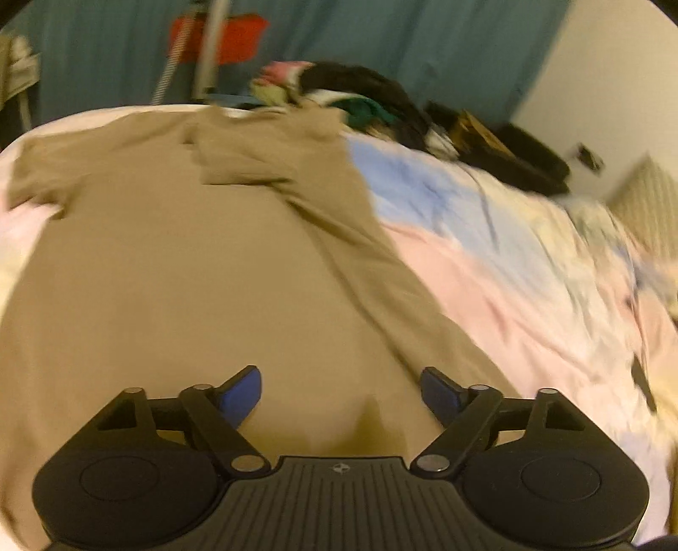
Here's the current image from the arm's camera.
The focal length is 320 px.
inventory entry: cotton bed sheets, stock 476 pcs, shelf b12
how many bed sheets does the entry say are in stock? 476 pcs
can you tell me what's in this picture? a black two-fingered gripper is over a tan garment spread on a bed with pastel sheets, with a pile of clothes and a blue-green curtain behind.
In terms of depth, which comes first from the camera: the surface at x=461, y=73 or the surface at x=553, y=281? In the depth comparison of the surface at x=461, y=73 and the surface at x=553, y=281, the closer one is the surface at x=553, y=281.
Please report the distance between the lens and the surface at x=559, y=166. The z-distance from the camera to the surface at x=559, y=166 is 48.4 inches.
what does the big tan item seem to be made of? it seems to be made of soft fabric.
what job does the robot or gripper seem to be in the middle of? it looks like it's handling or folding a piece of clothing laid out on a bed.
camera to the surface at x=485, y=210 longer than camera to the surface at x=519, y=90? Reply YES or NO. NO
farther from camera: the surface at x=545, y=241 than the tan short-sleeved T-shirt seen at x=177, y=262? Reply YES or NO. YES
